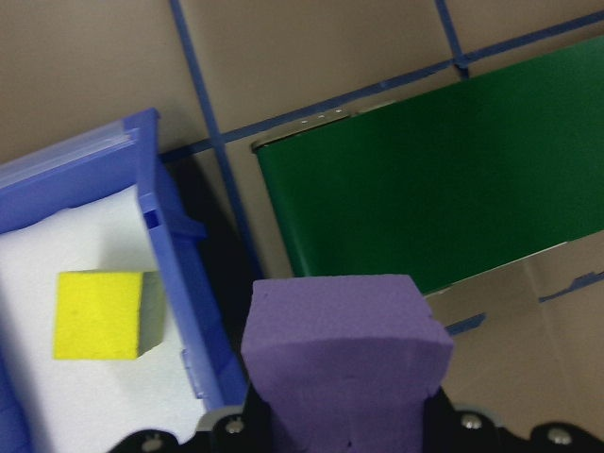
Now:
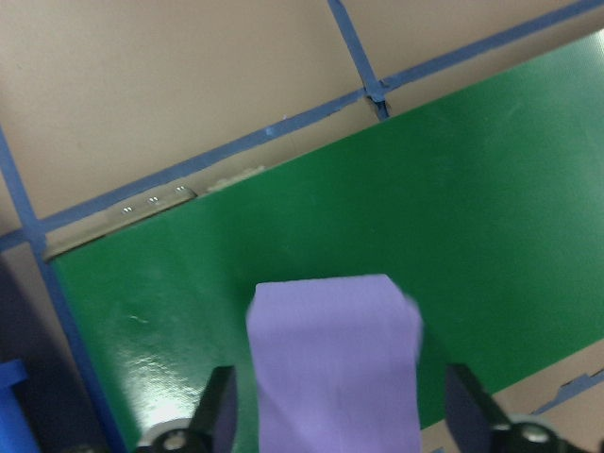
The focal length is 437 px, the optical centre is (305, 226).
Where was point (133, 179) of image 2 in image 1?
[286, 111]
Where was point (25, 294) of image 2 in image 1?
[210, 183]
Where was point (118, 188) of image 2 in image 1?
[276, 116]
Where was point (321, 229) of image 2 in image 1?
[430, 143]
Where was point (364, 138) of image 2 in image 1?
[463, 87]
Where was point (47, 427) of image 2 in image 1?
[220, 273]
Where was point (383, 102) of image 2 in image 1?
[466, 69]
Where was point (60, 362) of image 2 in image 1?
[231, 231]
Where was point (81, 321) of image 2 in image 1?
[276, 187]
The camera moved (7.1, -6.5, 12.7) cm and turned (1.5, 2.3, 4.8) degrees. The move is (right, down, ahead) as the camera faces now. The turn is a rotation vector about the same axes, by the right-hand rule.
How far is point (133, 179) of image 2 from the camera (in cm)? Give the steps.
Match in image 1: (286, 111)
Lens distortion: small
Corrected for the turn = (286, 111) rotated by (-1.5, -2.3, -4.8) degrees = (260, 126)
Disparity in x = 260 − 133 = 127 px
Pixels from centre = 260 − 305 = -45 px
Depth = (focal length × move right − pixels from centre × move ahead) ÷ disparity = (437 × 7.1 − (-45) × 12.7) ÷ 127 = (3102.7 − (-571.5)) ÷ 127 = 3674.2 ÷ 127 = 28.9 cm
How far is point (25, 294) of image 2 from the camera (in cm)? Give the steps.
Match in image 1: (210, 183)
Lens distortion: small
Corrected for the turn = (210, 183) rotated by (-1.5, -2.3, -4.8) degrees = (189, 203)
Disparity in x = 189 − 25 = 164 px
Pixels from centre = 189 − 305 = -116 px
Depth = (focal length × move right − pixels from centre × move ahead) ÷ disparity = (437 × 7.1 − (-116) × 12.7) ÷ 164 = (3102.7 − (-1473.2)) ÷ 164 = 4575.9 ÷ 164 = 27.9 cm
